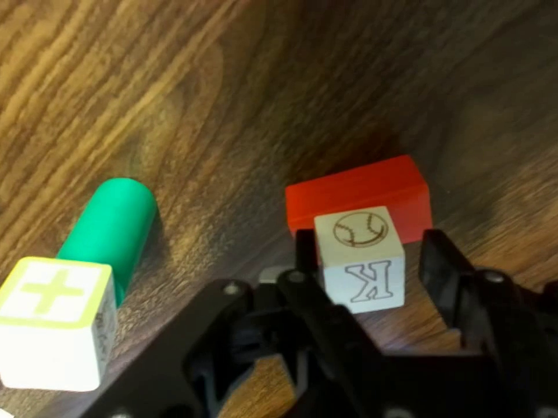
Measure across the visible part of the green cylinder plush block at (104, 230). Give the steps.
Actual size ≈ 2.9 cm
Edge pixels: (80, 216), (142, 253)
Size in the image = sqrt((142 - 80)^2 + (253 - 216)^2) = 72 px
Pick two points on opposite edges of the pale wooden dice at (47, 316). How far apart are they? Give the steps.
Actual size ≈ 4.1 cm
Edge pixels: (44, 389), (51, 258)
Size in the image = sqrt((51 - 44)^2 + (389 - 258)^2) = 131 px
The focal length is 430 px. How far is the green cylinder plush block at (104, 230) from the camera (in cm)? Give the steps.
Distance from the camera = focal length * actual size / size in the image = 430 * 2.9 / 72 = 17.3 cm
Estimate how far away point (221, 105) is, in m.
0.178
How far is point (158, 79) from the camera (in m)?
0.170
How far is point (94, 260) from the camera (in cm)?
15.1
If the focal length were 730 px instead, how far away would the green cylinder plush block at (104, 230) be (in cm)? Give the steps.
Distance from the camera = focal length * actual size / size in the image = 730 * 2.9 / 72 = 29.4 cm
